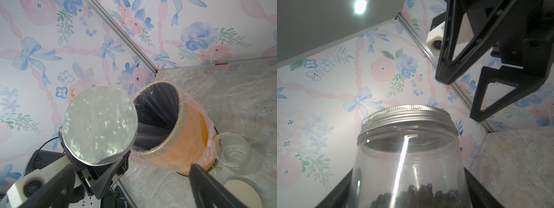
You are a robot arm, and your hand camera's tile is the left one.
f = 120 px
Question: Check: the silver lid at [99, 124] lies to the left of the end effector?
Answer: Yep.

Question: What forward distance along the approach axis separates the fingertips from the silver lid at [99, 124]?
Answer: 4.3 centimetres.

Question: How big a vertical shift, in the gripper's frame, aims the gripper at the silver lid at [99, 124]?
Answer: 1.0 centimetres up.

